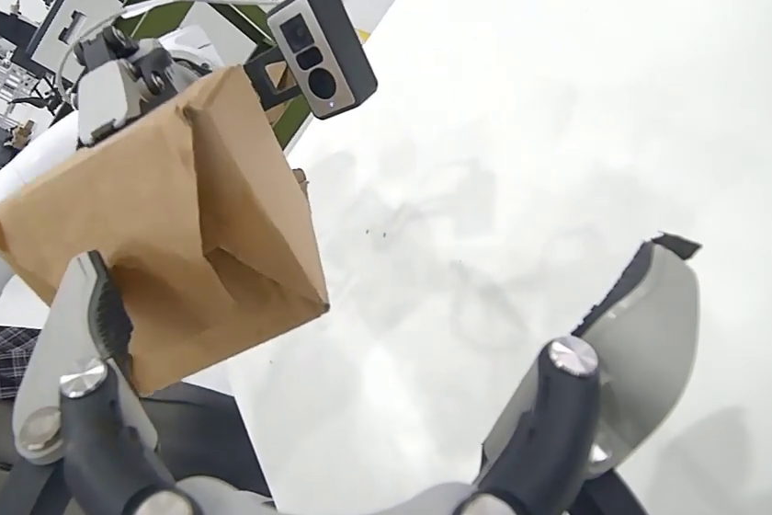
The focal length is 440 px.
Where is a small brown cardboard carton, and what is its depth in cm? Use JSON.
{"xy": [194, 207], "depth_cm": 12.6}
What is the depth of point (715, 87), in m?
0.27
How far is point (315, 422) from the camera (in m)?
0.40
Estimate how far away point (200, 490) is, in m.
0.06
